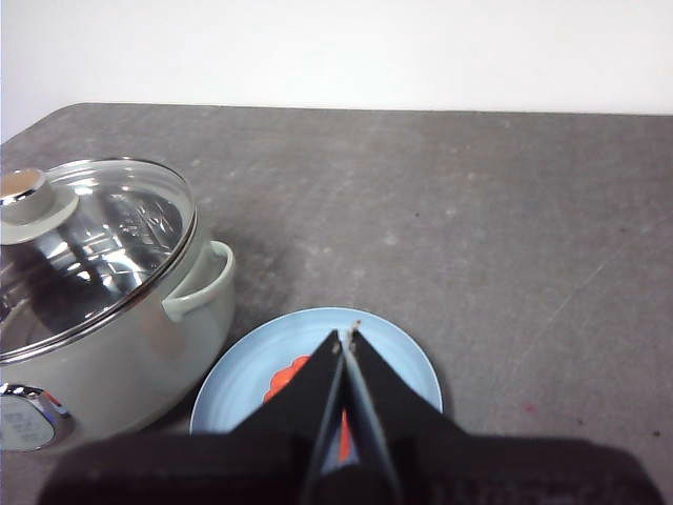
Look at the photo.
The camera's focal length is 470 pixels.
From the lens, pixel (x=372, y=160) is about 68.3cm away.
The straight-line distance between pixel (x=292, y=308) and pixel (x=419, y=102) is 45.9cm.
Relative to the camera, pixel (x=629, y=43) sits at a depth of 64.3cm.
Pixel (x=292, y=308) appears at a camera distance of 48.7cm.
